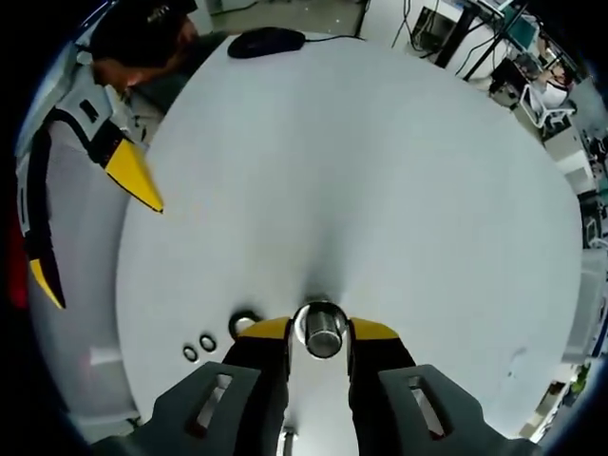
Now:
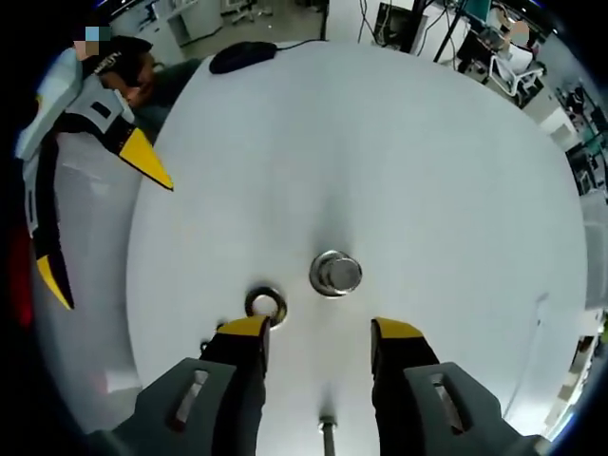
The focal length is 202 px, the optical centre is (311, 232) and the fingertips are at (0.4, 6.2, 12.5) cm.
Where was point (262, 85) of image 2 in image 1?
[282, 79]
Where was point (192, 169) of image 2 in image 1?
[191, 169]
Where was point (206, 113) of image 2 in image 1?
[216, 104]
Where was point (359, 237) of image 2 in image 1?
[352, 260]
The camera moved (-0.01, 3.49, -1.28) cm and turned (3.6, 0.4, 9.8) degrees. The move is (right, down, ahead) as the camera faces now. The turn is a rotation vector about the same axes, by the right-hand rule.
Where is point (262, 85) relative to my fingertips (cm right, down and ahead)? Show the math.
Same point in image 1: (282, 79)
Lens distortion: too large to triangulate
Depth ≈ 20.3 cm
Right of the camera ≈ -6.3 cm
Down from the camera ≈ -18.8 cm
Offset = (right, down, depth) − fingertips = (-6.3, -18.8, 20.3) − (0.4, 6.2, 12.5) = (-6.7, -25.0, 7.8) cm
Would closing now pinch that exact spot? no
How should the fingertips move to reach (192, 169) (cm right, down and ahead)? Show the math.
Same point in image 1: (191, 169)
Lens distortion: too large to triangulate
Depth ≈ 17.9 cm
Right of the camera ≈ -12.6 cm
Down from the camera ≈ -6.6 cm
Offset = (right, down, depth) − fingertips = (-12.6, -6.6, 17.9) − (0.4, 6.2, 12.5) = (-13.0, -12.8, 5.4) cm
Would closing now pinch that exact spot? no
